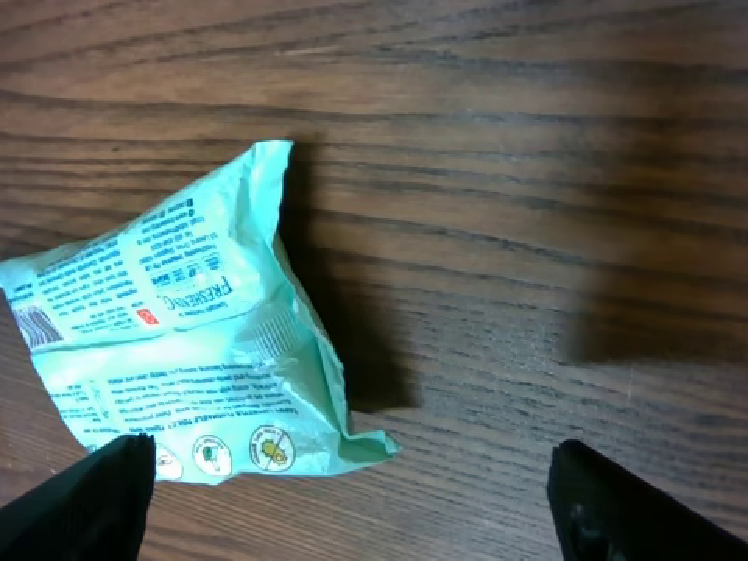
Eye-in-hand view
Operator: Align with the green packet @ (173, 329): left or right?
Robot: left
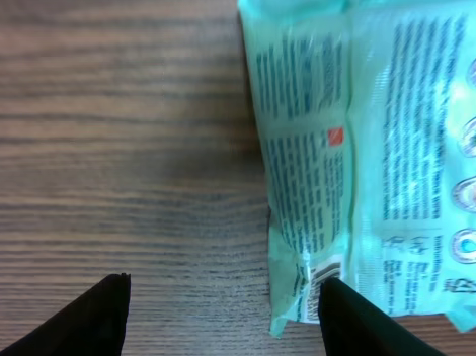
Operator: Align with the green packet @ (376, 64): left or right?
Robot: right
